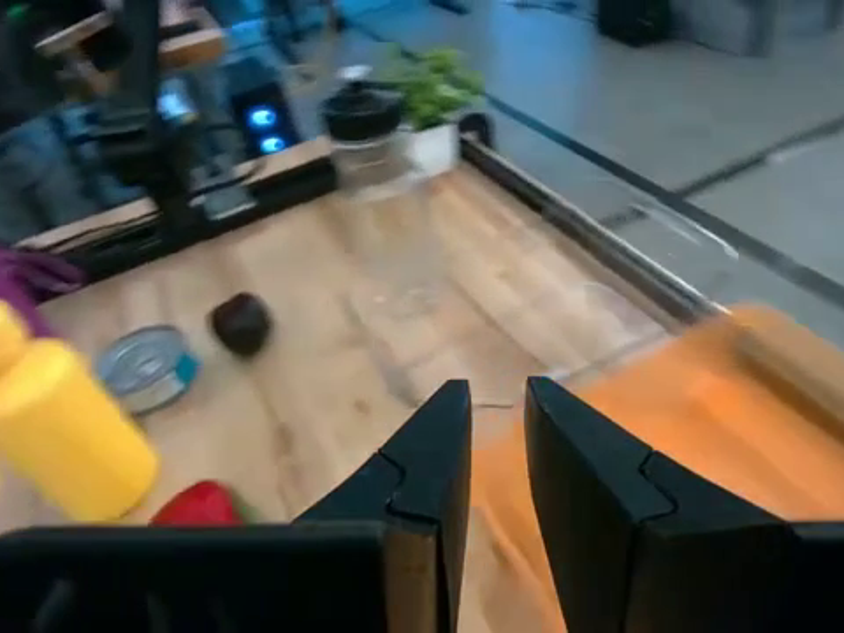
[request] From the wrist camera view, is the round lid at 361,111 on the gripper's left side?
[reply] Yes
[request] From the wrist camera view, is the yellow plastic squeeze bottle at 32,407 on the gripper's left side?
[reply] Yes
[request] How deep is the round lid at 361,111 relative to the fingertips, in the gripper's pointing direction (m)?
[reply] 0.360m
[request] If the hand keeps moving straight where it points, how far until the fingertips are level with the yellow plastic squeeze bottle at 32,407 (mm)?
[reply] 214mm
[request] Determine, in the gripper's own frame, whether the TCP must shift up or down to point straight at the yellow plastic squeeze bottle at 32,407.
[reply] Down
